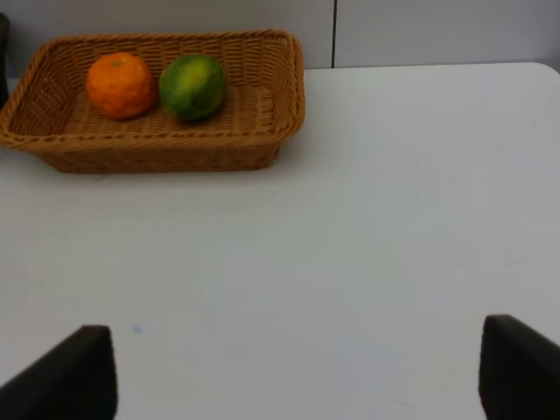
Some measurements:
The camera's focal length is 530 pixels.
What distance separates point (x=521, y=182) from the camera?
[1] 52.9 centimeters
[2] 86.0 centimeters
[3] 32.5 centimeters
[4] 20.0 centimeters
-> 1
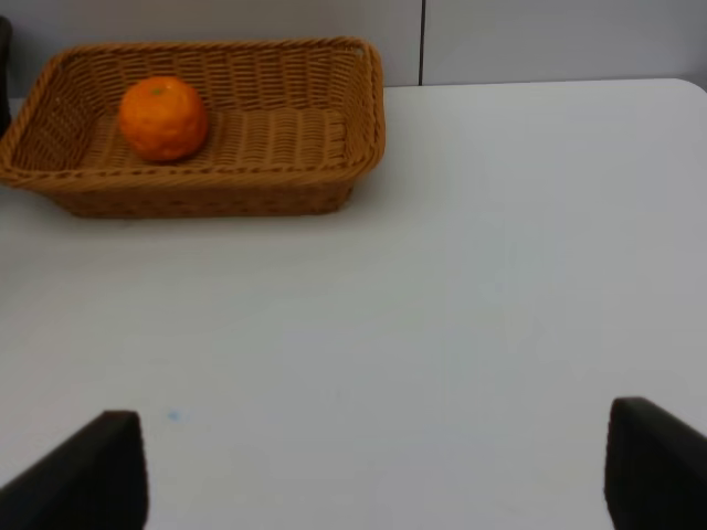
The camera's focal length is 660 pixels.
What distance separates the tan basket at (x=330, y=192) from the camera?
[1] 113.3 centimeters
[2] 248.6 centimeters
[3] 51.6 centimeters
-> 3
